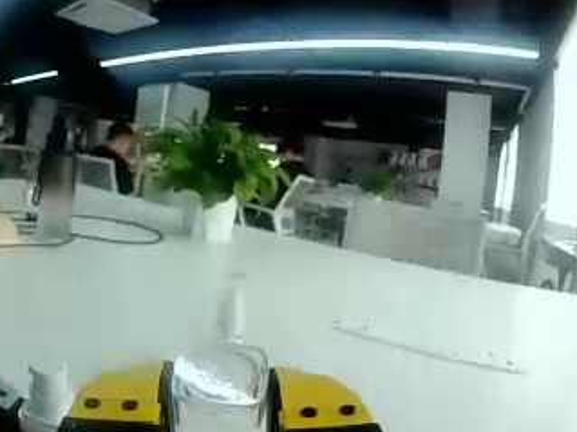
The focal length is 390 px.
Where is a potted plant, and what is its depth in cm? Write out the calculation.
Position in the image: (210, 158)
Edges: (186, 190), (251, 133)
Size in the image = √((251 − 186)² + (190 − 133)²) = 86 px
Real size ≈ 21.3 cm
Depth = focal length × real size ÷ size in the image = 390 × 21.3 ÷ 86 = 96.6 cm
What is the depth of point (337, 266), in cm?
88.2
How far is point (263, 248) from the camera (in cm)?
100.2
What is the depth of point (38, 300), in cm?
43.2
